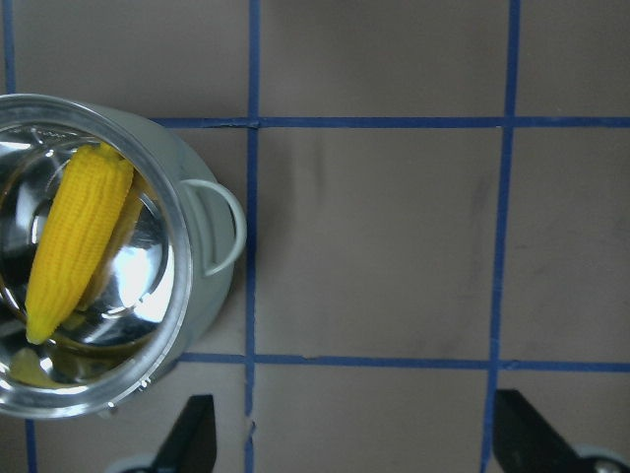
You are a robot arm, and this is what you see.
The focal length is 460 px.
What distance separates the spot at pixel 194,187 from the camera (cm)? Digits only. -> 33.7
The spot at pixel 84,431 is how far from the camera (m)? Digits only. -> 0.489
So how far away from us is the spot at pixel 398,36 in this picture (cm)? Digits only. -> 42.7
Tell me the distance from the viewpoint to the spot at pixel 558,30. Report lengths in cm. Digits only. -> 41.8
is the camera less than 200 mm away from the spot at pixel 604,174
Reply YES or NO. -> NO.
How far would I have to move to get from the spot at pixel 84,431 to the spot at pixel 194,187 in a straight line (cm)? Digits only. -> 32.9
